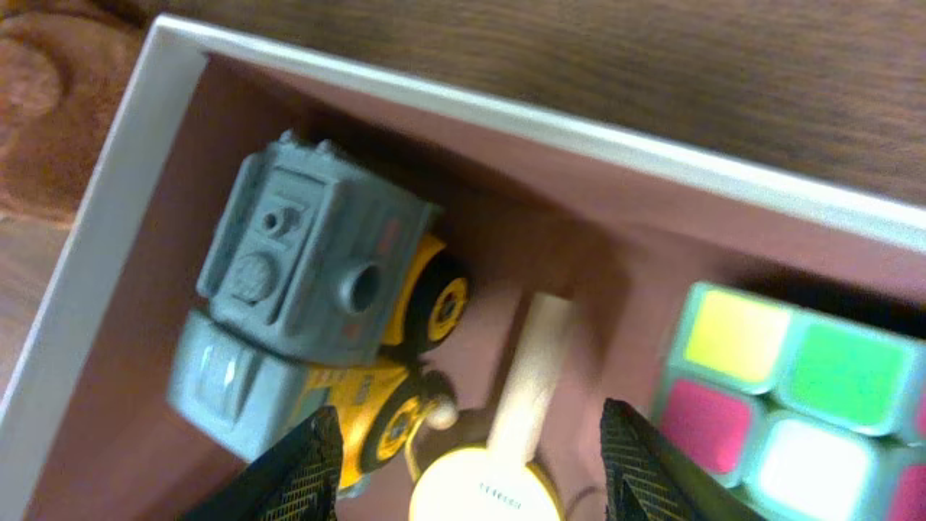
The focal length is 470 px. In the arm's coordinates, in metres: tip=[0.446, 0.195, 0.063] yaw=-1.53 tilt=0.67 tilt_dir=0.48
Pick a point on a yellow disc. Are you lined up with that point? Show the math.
Yellow disc: pixel (455, 295)
Going straight down, the gripper lands at: (522, 394)
Offset right in the picture ~ -0.019 m
Offset up in the picture ~ 0.032 m
Picture right, in the arm's axes = (cos(yaw), sin(yaw)) = (cos(-1.53), sin(-1.53)) = (0.041, -0.999)
Picture up, in the arm's axes = (-sin(yaw), cos(yaw)) = (0.999, 0.041)
Move = offset right * picture right + offset up * picture up = -0.019 * (0.041, -0.999) + 0.032 * (0.999, 0.041) = (0.031, 0.020) m
Goal = tip + move = (0.446, 0.195) + (0.031, 0.020) = (0.477, 0.215) m
Length of the move = sqrt(0.031**2 + 0.020**2) = 0.037 m
Lined up (within 0.02 m)? 0.037 >= 0.02, so no
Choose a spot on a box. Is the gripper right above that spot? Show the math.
Box: pixel (760, 223)
Going straight down, the gripper lands at: (522, 394)
Offset right in the picture ~ 0.057 m
Offset up in the picture ~ 0.039 m
Picture right, in the arm's axes = (cos(yaw), sin(yaw)) = (cos(-1.53), sin(-1.53)) = (0.041, -0.999)
Picture up, in the arm's axes = (-sin(yaw), cos(yaw)) = (0.999, 0.041)
Move = offset right * picture right + offset up * picture up = 0.057 * (0.041, -0.999) + 0.039 * (0.999, 0.041) = (0.041, -0.055) m
Goal = tip + move = (0.446, 0.195) + (0.041, -0.055) = (0.487, 0.140) m
Length of the move = sqrt(0.041**2 + (-0.055)**2) = 0.069 m
Lined up (within 0.02 m)? 0.069 >= 0.02, so no
